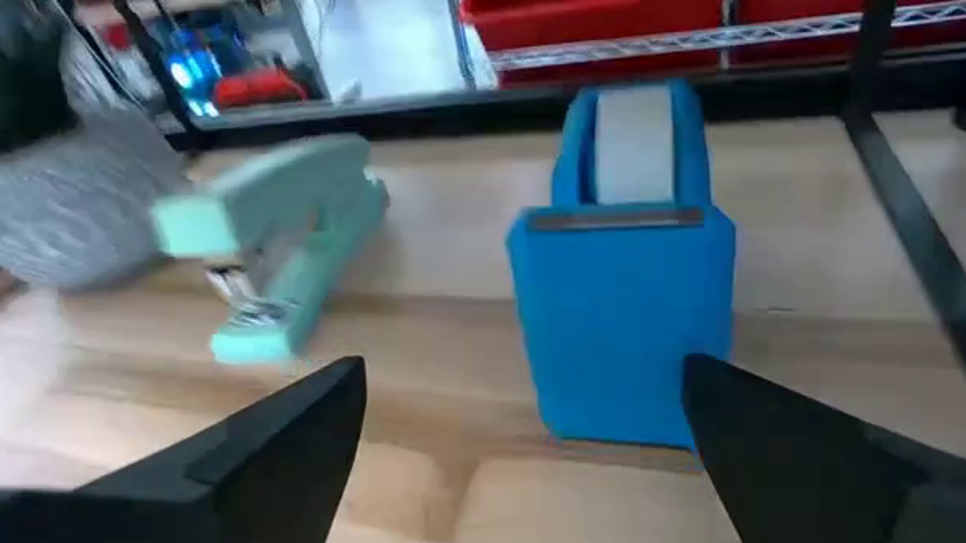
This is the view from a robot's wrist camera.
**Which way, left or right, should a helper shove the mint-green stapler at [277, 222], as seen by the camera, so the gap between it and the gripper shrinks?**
right

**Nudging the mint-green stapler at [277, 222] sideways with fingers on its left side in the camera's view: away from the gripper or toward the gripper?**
toward the gripper

